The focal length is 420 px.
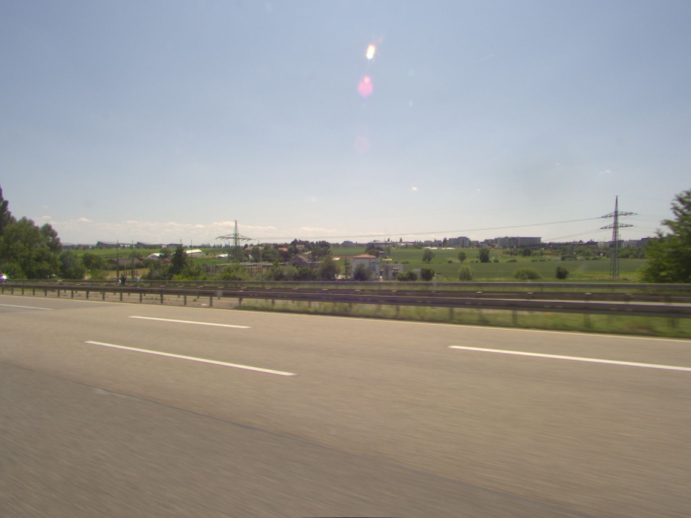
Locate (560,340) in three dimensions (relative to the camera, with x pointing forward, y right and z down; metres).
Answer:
(10.06, 5.15, 1.87)

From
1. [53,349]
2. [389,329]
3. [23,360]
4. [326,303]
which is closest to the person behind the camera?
[23,360]

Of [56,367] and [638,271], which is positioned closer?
[56,367]

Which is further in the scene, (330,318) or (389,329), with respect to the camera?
(330,318)

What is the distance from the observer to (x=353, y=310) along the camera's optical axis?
1604 cm

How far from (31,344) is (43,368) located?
3.06 meters

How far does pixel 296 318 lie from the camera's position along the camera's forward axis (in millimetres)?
14758

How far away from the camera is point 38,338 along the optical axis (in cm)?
977

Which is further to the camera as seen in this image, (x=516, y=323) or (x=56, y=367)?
(x=516, y=323)

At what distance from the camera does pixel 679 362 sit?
7432mm

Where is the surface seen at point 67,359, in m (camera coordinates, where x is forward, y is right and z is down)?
(7.45, -4.87, 1.70)

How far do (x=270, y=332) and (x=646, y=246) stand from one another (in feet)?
88.2

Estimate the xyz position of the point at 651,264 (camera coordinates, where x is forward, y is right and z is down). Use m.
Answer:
(26.90, 19.52, 0.34)

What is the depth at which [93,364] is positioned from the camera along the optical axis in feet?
22.9

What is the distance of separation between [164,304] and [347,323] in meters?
11.9

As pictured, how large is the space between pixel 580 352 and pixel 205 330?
9.09 m

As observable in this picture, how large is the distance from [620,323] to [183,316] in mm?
14143

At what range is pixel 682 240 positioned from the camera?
26447 millimetres

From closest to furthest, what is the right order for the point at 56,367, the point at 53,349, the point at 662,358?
the point at 56,367 < the point at 662,358 < the point at 53,349

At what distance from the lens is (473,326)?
12914mm

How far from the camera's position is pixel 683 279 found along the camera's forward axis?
2615 centimetres

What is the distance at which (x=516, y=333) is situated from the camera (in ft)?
36.3

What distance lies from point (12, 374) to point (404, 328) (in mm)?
8950
